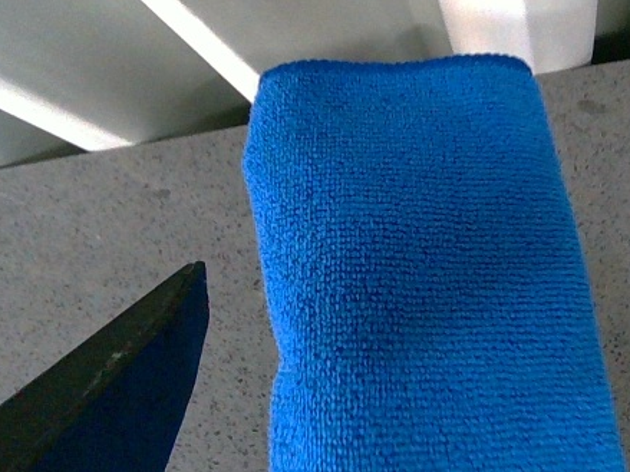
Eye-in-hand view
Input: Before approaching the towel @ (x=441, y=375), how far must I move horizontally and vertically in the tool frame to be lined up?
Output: right: 0.3 in, then down: 2.2 in
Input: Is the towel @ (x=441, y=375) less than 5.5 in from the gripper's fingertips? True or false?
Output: true
